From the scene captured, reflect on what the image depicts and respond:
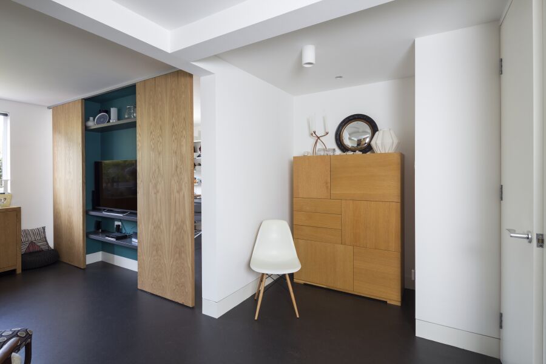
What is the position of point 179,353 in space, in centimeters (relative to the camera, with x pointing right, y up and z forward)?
(-69, -126, 208)

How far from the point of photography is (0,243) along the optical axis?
365 cm

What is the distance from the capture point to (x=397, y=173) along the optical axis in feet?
9.07

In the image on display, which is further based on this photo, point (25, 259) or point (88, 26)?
point (25, 259)

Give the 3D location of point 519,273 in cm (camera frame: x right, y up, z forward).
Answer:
(132, -49, 151)

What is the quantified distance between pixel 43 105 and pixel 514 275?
605 cm

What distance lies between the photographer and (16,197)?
14.0 ft

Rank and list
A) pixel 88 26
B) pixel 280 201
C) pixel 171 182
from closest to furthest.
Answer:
pixel 88 26 → pixel 171 182 → pixel 280 201

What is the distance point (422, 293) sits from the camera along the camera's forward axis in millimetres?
2227

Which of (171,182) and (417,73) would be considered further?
(171,182)

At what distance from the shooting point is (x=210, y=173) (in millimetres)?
2623

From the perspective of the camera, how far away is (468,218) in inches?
81.0

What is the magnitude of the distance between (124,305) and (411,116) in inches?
143

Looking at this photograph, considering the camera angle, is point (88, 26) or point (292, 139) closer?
point (88, 26)

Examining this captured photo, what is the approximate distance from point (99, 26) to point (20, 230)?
11.9ft

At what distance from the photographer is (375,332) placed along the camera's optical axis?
2.36m

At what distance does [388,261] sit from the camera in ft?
9.29

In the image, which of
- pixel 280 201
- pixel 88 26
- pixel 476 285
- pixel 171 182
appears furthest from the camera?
pixel 280 201

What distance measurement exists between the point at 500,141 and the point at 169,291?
3.18 m

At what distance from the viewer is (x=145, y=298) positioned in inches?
120

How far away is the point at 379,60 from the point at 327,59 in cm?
48

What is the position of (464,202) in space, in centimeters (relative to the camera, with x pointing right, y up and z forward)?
(140, -15, 207)

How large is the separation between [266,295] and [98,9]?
281cm
